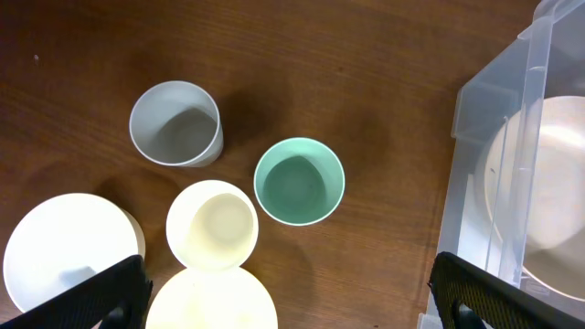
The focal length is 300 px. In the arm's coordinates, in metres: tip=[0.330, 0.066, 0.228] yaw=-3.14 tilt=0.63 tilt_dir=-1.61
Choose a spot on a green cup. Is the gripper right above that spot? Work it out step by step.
Green cup: at (299, 177)
Where the gripper would land: (283, 232)
Offset right in the image ≈ 0.016 m
Offset up in the image ≈ 0.062 m
Image right, in the arm's axes = (cos(yaw), sin(yaw)) = (cos(-3.14), sin(-3.14)) = (-1.000, -0.002)
Image up, in the arm's axes = (-sin(yaw), cos(yaw)) = (0.002, -1.000)
Move = offset right × image right + offset up × image up = 0.016 × (-1.000, -0.002) + 0.062 × (0.002, -1.000) = (-0.016, -0.062) m
New position = tip + move = (0.330, 0.066) + (-0.016, -0.062) = (0.314, 0.004) m
Length of the move = √((-0.016)² + (-0.062)²) = 0.064 m
Lined up (within 0.02 m)? 0.064 ≥ 0.02, so no
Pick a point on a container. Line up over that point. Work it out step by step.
Container: at (535, 72)
Where the gripper would land: (283, 232)
Offset right in the image ≈ 0.183 m
Offset up in the image ≈ 0.126 m
Image right, in the arm's axes = (cos(yaw), sin(yaw)) = (cos(-3.14), sin(-3.14)) = (-1.000, -0.002)
Image up, in the arm's axes = (-sin(yaw), cos(yaw)) = (0.002, -1.000)
Move = offset right × image right + offset up × image up = 0.183 × (-1.000, -0.002) + 0.126 × (0.002, -1.000) = (-0.183, -0.126) m
New position = tip + move = (0.330, 0.066) + (-0.183, -0.126) = (0.147, -0.060) m
Length of the move = √((-0.183)² + (-0.126)²) = 0.222 m
Already lined up (within 0.02 m)? 0.222 ≥ 0.02, so no
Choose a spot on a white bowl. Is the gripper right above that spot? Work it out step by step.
White bowl: at (76, 234)
Where the gripper would land: (283, 232)
Offset right in the image ≈ -0.223 m
Offset up in the image ≈ -0.005 m
Image right, in the arm's axes = (cos(yaw), sin(yaw)) = (cos(-3.14), sin(-3.14)) = (-1.000, -0.002)
Image up, in the arm's axes = (-sin(yaw), cos(yaw)) = (0.002, -1.000)
Move = offset right × image right + offset up × image up = -0.223 × (-1.000, -0.002) + (-0.005) × (0.002, -1.000) = (0.223, 0.005) m
New position = tip + move = (0.330, 0.066) + (0.223, 0.005) = (0.553, 0.071) m
Length of the move = √(0.223² + 0.005²) = 0.223 m
Lined up (within 0.02 m)? 0.223 ≥ 0.02, so no
